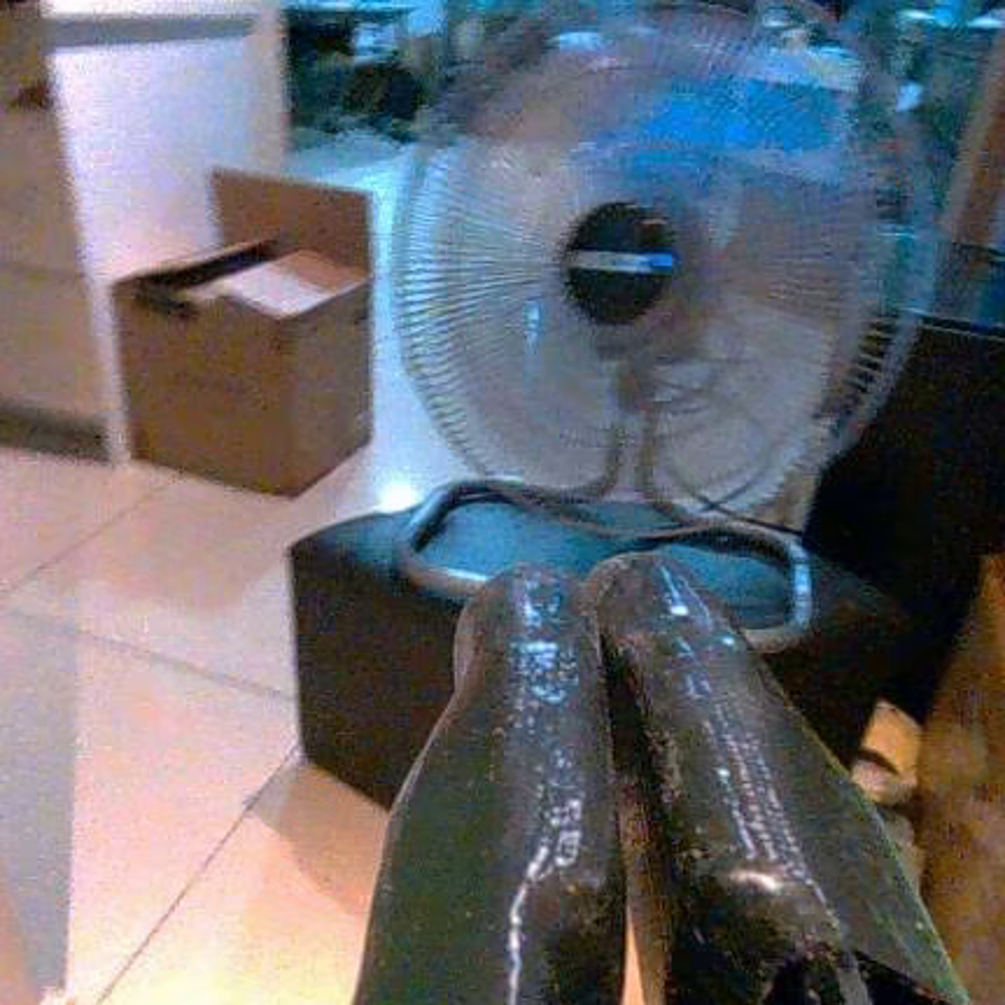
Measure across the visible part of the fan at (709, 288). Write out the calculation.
Actual span ≈ 43.1 cm
Edge pixels: (395, 296), (927, 283)
Span in pixels = √((927 − 395)² + (296 − 283)²) = 532 px
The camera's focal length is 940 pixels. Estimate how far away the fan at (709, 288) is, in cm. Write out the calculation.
Distance from the camera = focal length × actual span ÷ span in pixels = 940 × 43.1 ÷ 532 = 76.2 cm
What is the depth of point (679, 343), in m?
0.78
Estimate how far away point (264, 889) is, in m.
0.91
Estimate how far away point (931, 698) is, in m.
1.04
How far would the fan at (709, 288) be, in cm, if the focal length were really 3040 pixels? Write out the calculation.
Distance from the camera = focal length × actual span ÷ span in pixels = 3040 × 43.1 ÷ 532 = 246.3 cm
